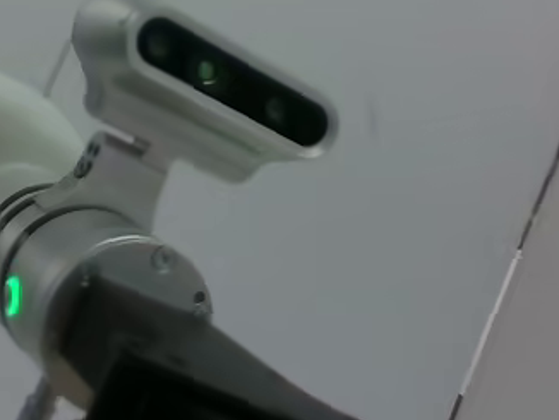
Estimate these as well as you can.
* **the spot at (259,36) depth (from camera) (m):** 0.845
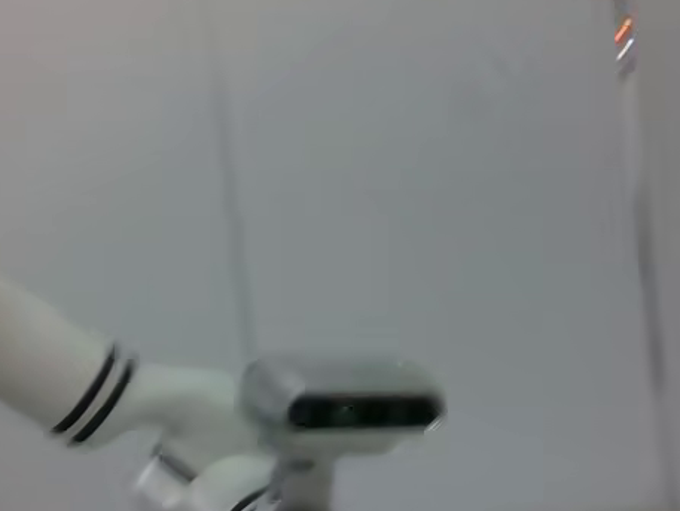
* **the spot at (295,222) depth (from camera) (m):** 0.906
